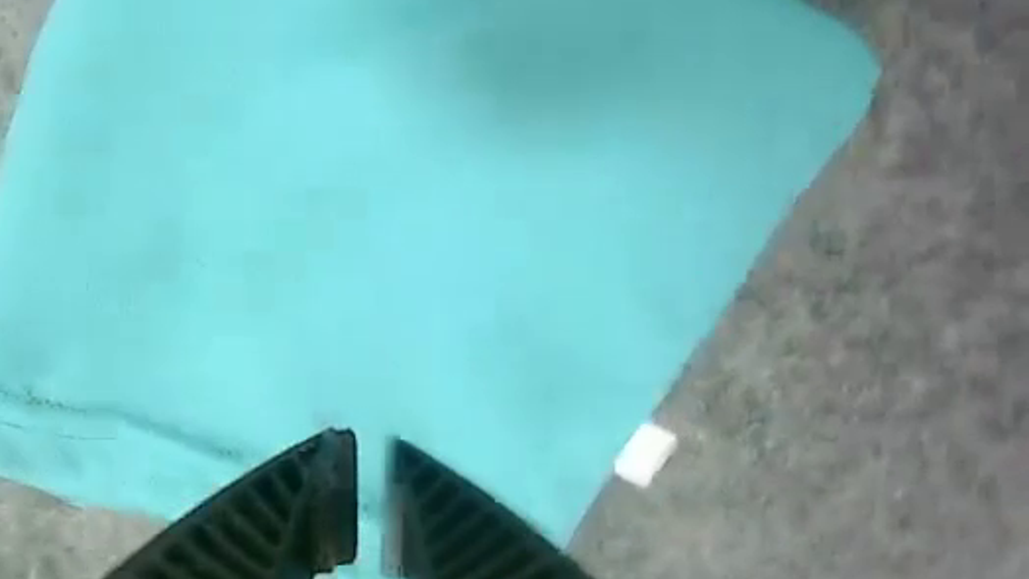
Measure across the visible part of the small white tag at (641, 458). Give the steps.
Actual size ≈ 1.6 cm
Opposite edges: (626, 480), (662, 429)
Size in pixels = sqrt((662 - 626)^2 + (480 - 429)^2) = 62 px
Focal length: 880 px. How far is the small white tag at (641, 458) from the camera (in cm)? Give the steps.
Distance = focal length * actual size / size in pixels = 880 * 1.6 / 62 = 22.7 cm
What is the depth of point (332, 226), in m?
0.208
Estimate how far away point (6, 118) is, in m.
0.209
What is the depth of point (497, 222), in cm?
20.4
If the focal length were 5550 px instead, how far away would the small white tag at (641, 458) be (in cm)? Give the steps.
Distance = focal length * actual size / size in pixels = 5550 * 1.6 / 62 = 143.2 cm
